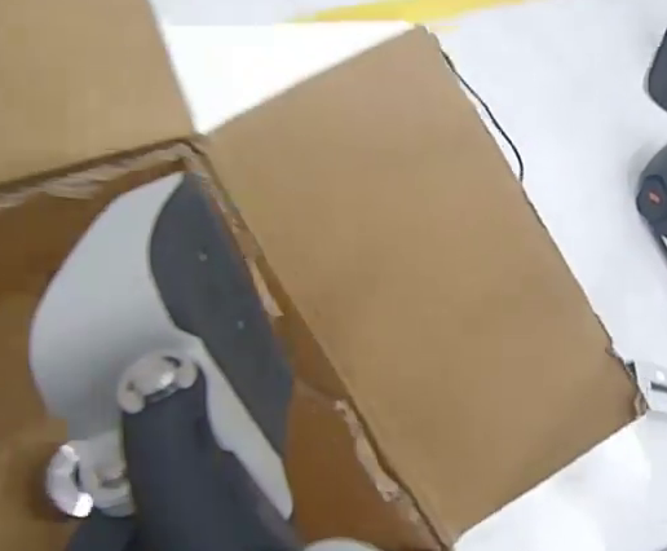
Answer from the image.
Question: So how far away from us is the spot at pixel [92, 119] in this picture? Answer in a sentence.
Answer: In camera coordinates, the spot at pixel [92, 119] has a depth of 0.276 m.

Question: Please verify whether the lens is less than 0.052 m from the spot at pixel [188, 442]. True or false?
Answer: false

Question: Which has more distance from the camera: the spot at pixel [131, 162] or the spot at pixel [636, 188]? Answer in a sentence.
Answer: Of the pair the spot at pixel [636, 188] and the spot at pixel [131, 162], the one farther out is the spot at pixel [636, 188].

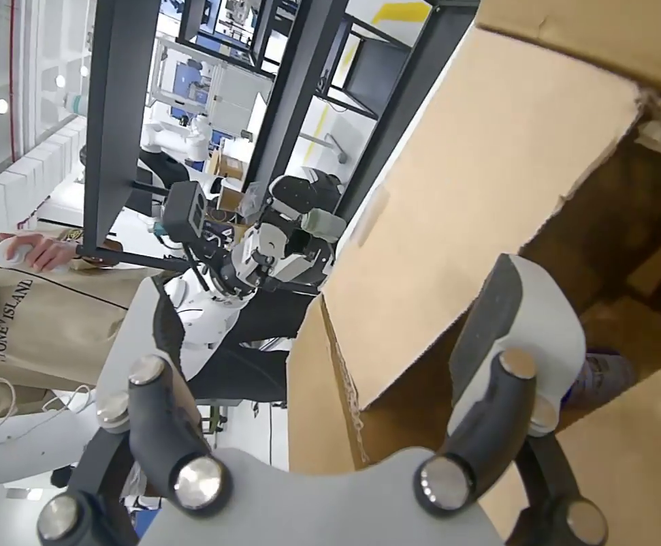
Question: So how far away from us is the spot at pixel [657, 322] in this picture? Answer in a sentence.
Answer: In camera coordinates, the spot at pixel [657, 322] has a depth of 0.198 m.

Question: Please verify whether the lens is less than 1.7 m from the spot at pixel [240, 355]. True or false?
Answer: true

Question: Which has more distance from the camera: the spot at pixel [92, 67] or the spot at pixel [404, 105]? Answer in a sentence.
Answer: Of the pair the spot at pixel [404, 105] and the spot at pixel [92, 67], the one farther out is the spot at pixel [404, 105].

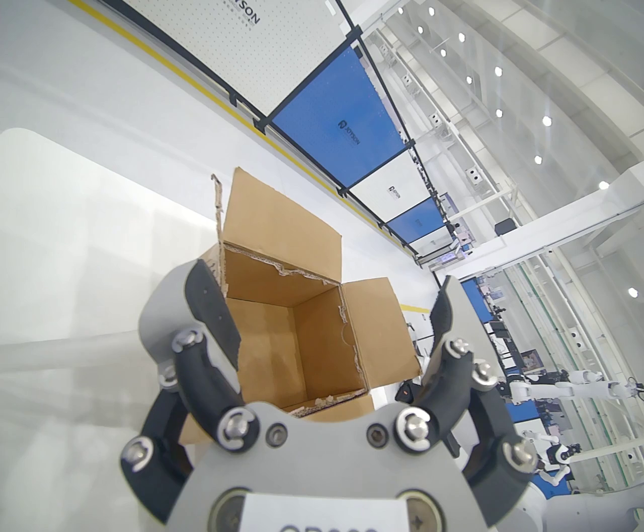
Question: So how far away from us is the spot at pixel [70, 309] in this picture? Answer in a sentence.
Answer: In camera coordinates, the spot at pixel [70, 309] has a depth of 0.291 m.

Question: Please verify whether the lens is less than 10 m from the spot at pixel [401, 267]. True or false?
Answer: true

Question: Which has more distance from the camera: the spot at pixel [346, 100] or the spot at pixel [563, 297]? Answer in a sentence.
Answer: Of the pair the spot at pixel [563, 297] and the spot at pixel [346, 100], the one farther out is the spot at pixel [563, 297].

